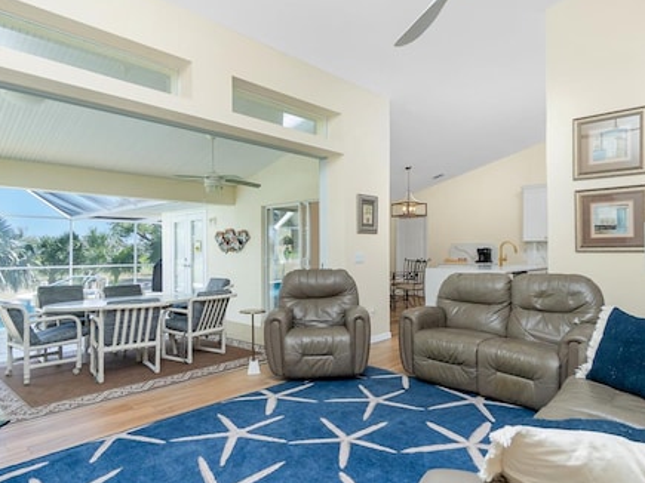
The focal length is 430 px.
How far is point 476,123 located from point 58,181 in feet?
21.1

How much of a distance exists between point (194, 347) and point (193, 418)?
246cm

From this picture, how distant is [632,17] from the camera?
348 cm

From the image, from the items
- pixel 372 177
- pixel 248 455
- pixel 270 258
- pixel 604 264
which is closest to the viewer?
pixel 248 455

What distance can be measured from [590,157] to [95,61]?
4.16 meters

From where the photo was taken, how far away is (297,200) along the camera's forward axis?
22.9ft

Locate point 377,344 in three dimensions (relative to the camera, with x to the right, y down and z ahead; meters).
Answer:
(0.68, 1.26, 5.15)

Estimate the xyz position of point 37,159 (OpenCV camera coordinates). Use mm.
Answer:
(-3985, -1147, 6100)

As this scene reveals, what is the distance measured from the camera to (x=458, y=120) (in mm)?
6594

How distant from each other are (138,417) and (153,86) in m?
2.71

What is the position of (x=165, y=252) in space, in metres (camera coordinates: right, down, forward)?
(-3.48, 0.26, 9.53)

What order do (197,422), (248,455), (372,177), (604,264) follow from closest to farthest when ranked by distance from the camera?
(248,455) < (197,422) < (604,264) < (372,177)

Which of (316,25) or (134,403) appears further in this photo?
(316,25)

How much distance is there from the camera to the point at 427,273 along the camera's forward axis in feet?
20.1

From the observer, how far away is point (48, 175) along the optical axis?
20.7ft

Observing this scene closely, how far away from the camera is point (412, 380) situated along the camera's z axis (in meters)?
3.69

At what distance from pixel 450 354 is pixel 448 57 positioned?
10.6 ft

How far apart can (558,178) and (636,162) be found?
1.94 feet

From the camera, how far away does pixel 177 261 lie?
928 cm

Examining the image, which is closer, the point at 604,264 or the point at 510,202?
the point at 604,264

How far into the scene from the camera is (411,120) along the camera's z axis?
6.41 meters

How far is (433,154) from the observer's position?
25.6 feet

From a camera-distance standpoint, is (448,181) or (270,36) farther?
(448,181)
